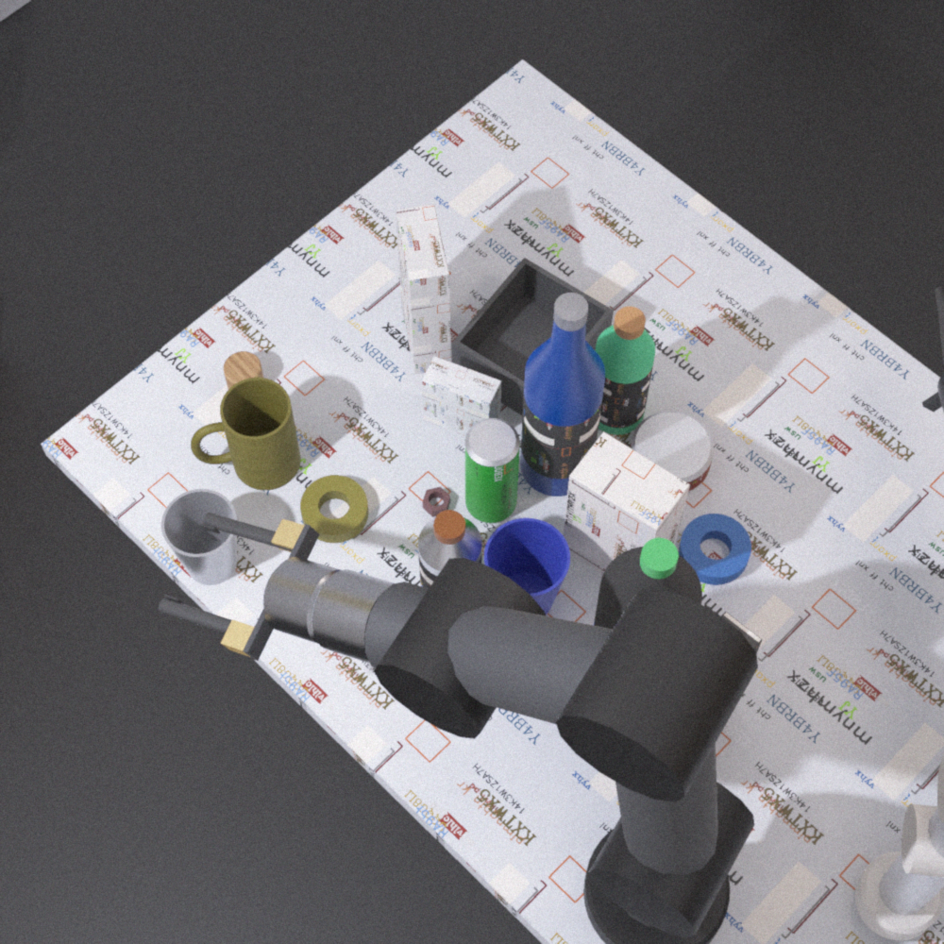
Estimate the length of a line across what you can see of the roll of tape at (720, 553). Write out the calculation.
Physical size ≈ 7.3 cm
Edges: (694, 519), (739, 576)
Size in pixels = √((739 − 694)² + (576 − 519)²) = 73 px
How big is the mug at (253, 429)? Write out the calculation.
Physical size ≈ 9.4 cm
Edges: (220, 412), (299, 453)
Size in pixels = √((299 − 220)² + (453 − 412)²) = 89 px
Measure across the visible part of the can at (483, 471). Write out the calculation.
Physical size ≈ 5.0 cm
Edges: (465, 471), (517, 471)
Size in pixels = 517 − 465 = 52 px
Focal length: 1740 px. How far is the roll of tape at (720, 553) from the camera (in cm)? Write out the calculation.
Depth = focal length × physical size / size in pixels = 1740 × 7.3 / 73 = 174.0 cm
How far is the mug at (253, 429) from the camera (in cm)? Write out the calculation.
Depth = focal length × physical size / size in pixels = 1740 × 9.4 / 89 = 183.8 cm
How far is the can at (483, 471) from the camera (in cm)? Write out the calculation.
Depth = focal length × physical size / size in pixels = 1740 × 5.0 / 52 = 167.3 cm
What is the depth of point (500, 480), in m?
1.695
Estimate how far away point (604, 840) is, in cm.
159.6
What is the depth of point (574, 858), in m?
1.623
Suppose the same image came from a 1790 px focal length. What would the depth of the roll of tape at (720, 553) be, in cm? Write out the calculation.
Depth = focal length × physical size / size in pixels = 1790 × 7.3 / 73 = 179.0 cm
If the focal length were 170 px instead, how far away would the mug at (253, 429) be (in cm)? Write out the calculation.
Depth = focal length × physical size / size in pixels = 170 × 9.4 / 89 = 18.0 cm
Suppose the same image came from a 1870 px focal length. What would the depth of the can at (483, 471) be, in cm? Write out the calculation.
Depth = focal length × physical size / size in pixels = 1870 × 5.0 / 52 = 179.8 cm
